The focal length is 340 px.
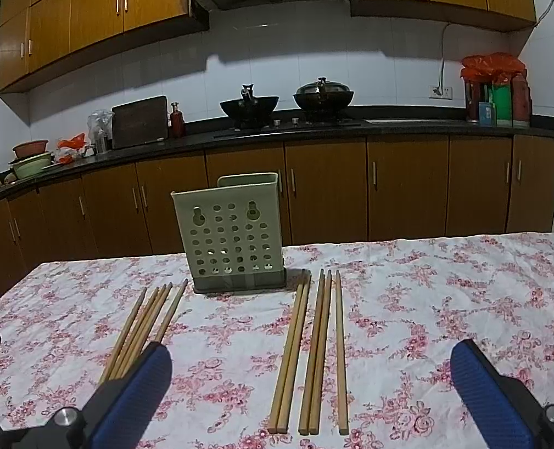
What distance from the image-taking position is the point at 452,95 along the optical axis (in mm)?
1846

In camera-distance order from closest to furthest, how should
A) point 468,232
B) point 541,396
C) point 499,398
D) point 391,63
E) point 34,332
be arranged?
point 499,398
point 541,396
point 34,332
point 468,232
point 391,63

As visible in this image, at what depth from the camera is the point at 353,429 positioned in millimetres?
215

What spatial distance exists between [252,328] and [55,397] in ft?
0.78

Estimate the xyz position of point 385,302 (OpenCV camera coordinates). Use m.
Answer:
(0.129, 0.093, 0.381)

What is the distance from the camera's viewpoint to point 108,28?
1537 millimetres

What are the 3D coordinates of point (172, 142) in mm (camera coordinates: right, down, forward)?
(-582, -459, 1775)

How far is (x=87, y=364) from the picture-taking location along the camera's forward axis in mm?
309

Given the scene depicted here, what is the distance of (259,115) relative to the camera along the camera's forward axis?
5.471 ft

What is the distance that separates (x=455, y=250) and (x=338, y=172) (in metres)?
1.07

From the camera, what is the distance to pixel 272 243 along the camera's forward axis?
1.391ft

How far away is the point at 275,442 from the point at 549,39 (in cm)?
223.5

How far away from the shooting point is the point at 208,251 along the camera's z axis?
0.43 m

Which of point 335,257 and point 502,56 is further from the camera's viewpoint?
point 502,56

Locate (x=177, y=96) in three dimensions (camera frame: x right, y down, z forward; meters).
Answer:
(-0.652, -0.824, 2.000)

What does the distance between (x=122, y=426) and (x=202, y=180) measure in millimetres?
1562

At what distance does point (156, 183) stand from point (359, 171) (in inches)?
38.72

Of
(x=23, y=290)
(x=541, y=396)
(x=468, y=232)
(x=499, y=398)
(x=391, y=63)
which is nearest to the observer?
(x=499, y=398)

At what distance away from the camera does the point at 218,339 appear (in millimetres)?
343

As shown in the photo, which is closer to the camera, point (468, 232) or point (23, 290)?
point (23, 290)

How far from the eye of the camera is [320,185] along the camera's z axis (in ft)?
5.08

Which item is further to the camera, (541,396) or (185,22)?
(185,22)

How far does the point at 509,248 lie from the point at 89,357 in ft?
2.11
